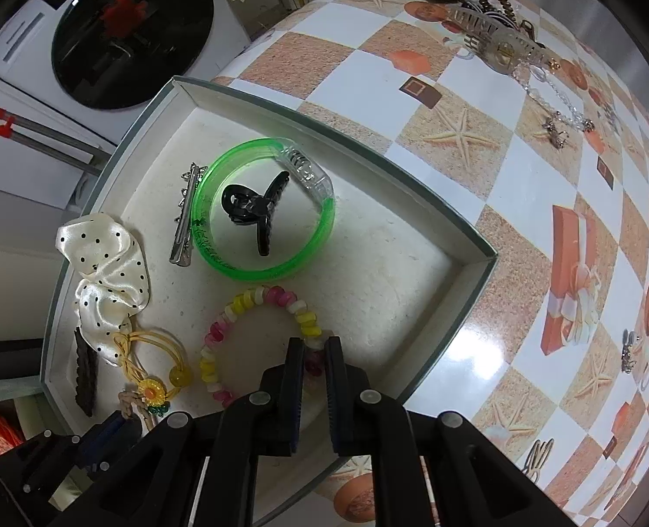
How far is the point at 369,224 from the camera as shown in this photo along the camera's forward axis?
0.131m

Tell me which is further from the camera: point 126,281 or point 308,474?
point 126,281

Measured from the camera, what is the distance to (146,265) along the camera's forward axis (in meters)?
0.143

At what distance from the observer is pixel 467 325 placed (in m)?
0.123

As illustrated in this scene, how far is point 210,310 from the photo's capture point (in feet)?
0.441

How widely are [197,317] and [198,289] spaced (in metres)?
0.016

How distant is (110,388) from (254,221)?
17.2 cm

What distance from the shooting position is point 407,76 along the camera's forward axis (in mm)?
143

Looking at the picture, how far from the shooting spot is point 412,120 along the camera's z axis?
139 millimetres

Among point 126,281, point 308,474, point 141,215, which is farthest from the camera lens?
point 141,215

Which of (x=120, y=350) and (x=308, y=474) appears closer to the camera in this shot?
(x=308, y=474)

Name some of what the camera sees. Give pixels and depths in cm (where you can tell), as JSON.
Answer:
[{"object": "checkered tablecloth", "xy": [471, 126], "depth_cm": 13.5}, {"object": "green bangle", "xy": [315, 243]}, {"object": "white-lined tray", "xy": [428, 261], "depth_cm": 12.7}, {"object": "chain", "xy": [558, 109]}, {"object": "silver barrette", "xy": [184, 217], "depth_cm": 13.5}]

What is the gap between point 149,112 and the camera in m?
0.125

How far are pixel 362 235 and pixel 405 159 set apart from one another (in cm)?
5.2

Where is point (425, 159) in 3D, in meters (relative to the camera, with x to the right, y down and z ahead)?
(0.057, -0.059, 0.135)

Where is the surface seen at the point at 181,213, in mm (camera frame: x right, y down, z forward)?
(-87, -32, 145)

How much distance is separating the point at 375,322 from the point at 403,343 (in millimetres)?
18

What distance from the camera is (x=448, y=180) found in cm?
13.3
